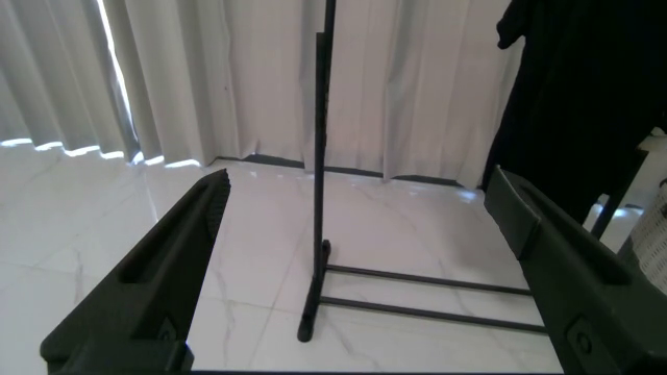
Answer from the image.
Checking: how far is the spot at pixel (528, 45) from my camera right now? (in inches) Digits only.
30.1
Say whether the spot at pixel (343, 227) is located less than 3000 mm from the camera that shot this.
yep
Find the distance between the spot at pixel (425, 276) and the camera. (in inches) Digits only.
45.1
